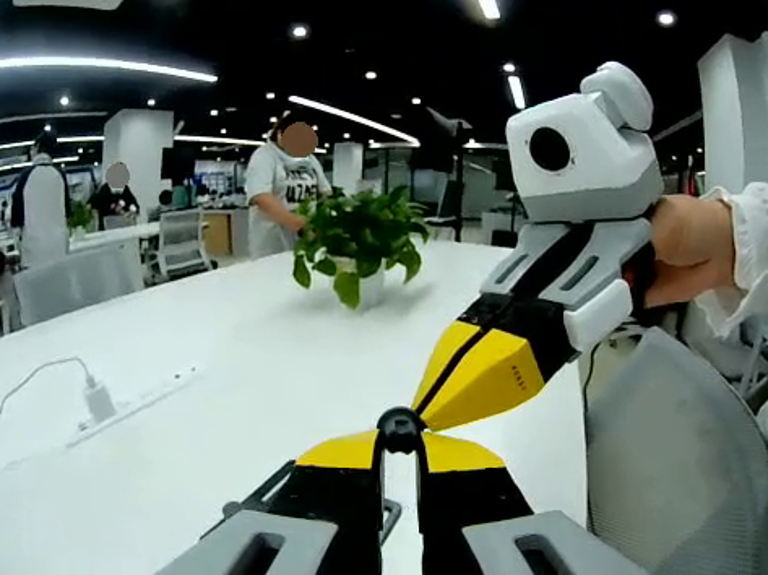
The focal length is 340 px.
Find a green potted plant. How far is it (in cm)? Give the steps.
Pixel: (354, 237)
Opposite edges: (355, 194), (364, 306)
Span in the image = sqrt((364 - 355)^2 + (306 - 194)^2) = 112 px
Actual span ≈ 26.7 cm
Depth = focal length * actual span / span in the image = 340 * 26.7 / 112 = 81.1 cm
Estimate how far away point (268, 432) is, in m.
0.383
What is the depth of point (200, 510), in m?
0.245
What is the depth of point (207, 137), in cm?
510.4
